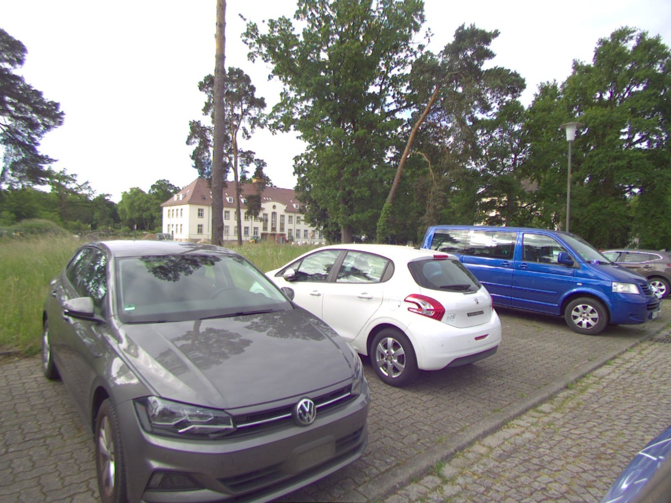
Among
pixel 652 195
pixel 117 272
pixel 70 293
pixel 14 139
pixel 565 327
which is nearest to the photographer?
pixel 117 272

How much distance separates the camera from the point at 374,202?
132 ft

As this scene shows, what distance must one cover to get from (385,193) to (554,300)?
109ft

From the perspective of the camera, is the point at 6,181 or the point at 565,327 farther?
the point at 6,181

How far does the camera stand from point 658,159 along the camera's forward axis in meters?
54.3

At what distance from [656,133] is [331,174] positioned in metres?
34.8

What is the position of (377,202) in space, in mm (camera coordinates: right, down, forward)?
(3987, -4579, 40263)

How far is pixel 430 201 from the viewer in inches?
1470

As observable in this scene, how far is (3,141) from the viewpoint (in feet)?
121

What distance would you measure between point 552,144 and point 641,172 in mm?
9204

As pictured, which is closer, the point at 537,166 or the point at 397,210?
the point at 397,210

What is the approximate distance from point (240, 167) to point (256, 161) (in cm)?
259

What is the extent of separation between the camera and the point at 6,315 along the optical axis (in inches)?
214

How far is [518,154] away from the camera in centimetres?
4595

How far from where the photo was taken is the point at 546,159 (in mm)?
49461

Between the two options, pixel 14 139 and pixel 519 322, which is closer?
pixel 519 322

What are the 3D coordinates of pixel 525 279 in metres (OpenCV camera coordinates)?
(3.97, 0.56, 8.92)

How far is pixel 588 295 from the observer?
7960mm

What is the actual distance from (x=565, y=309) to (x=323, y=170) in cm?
3524

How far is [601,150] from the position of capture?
4878cm

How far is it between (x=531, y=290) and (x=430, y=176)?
30.3 metres

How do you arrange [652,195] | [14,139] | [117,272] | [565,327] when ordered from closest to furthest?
[117,272] < [565,327] < [14,139] < [652,195]

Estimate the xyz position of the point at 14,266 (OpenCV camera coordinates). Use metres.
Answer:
(-7.40, 0.33, 9.26)
